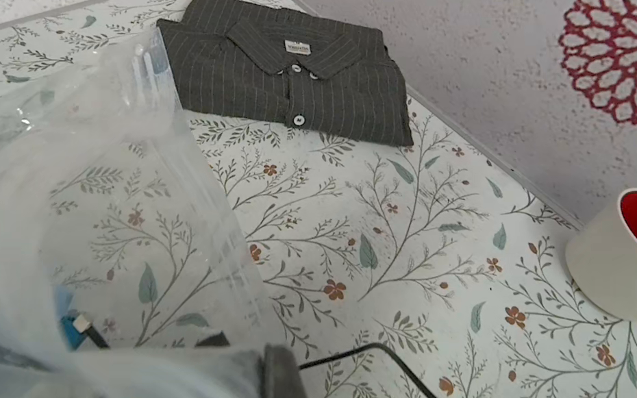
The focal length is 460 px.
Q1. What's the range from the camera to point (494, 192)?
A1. Roughly 0.535 metres from the viewpoint.

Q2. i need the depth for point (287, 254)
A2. The camera is 0.416 metres from point (287, 254).

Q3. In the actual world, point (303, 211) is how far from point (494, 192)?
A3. They're about 0.227 metres apart.

